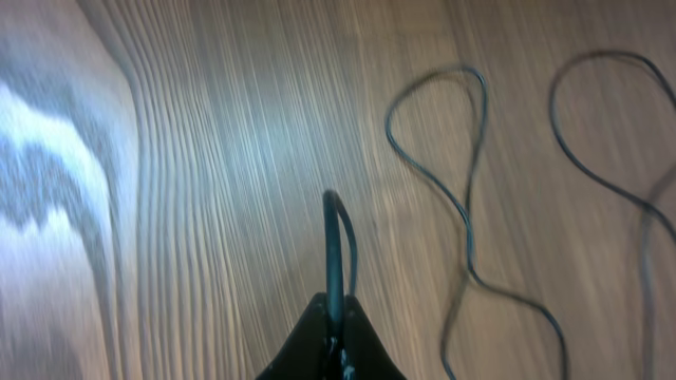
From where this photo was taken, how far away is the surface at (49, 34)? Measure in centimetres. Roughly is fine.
~26cm
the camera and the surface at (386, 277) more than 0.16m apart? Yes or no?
Yes
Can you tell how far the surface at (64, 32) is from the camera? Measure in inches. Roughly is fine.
~10in
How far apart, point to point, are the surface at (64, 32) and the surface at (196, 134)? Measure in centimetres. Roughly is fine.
~13cm
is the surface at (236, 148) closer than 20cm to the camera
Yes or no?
No
